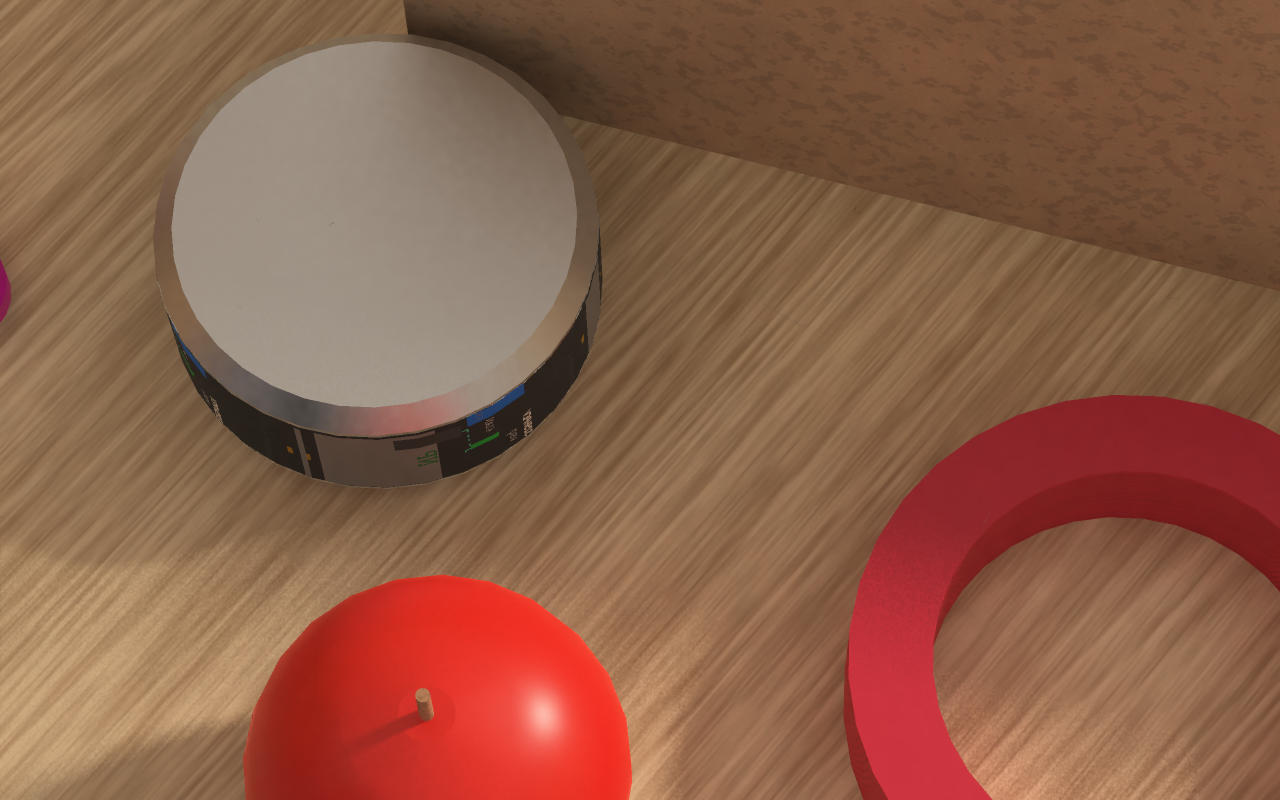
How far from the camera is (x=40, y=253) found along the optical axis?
0.731m

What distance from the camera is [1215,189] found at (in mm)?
693

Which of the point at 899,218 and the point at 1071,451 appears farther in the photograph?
the point at 899,218

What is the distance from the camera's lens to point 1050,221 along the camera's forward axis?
724 mm

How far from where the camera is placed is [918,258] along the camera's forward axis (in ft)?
2.388

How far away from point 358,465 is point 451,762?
0.295 ft

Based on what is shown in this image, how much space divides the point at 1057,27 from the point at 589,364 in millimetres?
122

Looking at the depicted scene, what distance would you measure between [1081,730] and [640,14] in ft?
0.521

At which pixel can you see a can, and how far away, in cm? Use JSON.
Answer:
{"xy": [380, 259], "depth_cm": 69.1}

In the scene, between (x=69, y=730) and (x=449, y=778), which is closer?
(x=449, y=778)

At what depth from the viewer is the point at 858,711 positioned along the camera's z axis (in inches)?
26.23

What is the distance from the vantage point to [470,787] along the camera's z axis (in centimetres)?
62.2

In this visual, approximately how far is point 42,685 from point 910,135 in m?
0.197

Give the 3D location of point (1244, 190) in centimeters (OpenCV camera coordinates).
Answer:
(11.4, -4.0, 69.0)

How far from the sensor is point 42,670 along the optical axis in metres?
0.697

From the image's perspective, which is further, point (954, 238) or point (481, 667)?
point (954, 238)

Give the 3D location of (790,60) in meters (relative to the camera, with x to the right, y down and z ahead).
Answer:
(0.029, -0.064, 0.693)

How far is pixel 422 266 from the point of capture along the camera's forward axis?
2.264 feet
